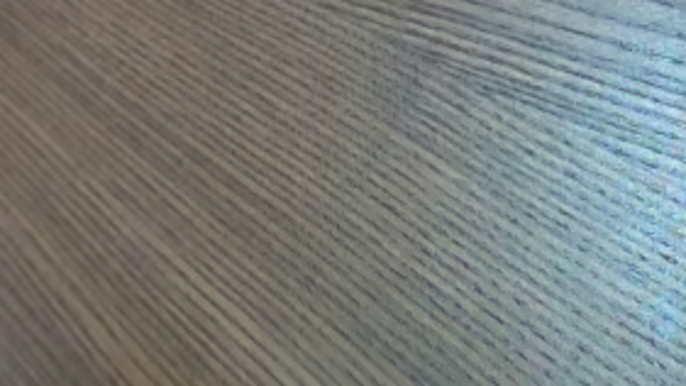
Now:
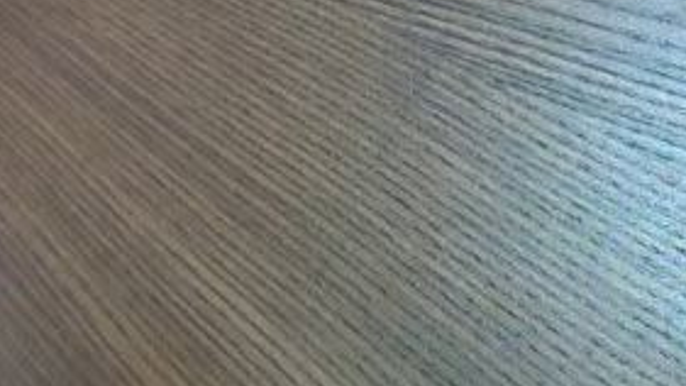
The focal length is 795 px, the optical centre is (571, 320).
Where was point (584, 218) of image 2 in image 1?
[571, 225]
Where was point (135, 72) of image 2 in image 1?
[127, 77]
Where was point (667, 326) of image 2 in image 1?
[652, 332]
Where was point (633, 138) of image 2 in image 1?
[619, 145]
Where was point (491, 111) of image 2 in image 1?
[479, 118]
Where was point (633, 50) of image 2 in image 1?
[619, 58]
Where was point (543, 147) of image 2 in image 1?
[530, 155]
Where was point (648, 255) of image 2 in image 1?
[633, 262]
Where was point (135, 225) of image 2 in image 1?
[126, 231]
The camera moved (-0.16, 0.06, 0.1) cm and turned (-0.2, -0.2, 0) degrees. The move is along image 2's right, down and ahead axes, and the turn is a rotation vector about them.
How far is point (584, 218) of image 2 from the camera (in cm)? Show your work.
Match in image 1: (571, 225)
Lens distortion: small
Without the rotation = (571, 225) rotated by (0.2, 0.2, 0) degrees = (574, 222)
Disparity in x = 574 - 584 = -10 px
Pixels from centre = 574 - 571 = 3 px
Depth = (focal length × move right - pixels from centre × move ahead) / disparity = (795 × (-0.16) - 3 × 0.1) / (-10) = (-127.2 - 0.3) / (-10) = -127.5 / (-10) = 12.8 cm
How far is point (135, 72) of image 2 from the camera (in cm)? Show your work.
Match in image 1: (127, 77)
Lens distortion: small
Without the rotation = (127, 77) rotated by (0.2, 0.2, 0) degrees = (130, 74)
Disparity in x = 130 - 135 = -5 px, too small to triangulate
Depth by eye ≈ 19.4 cm
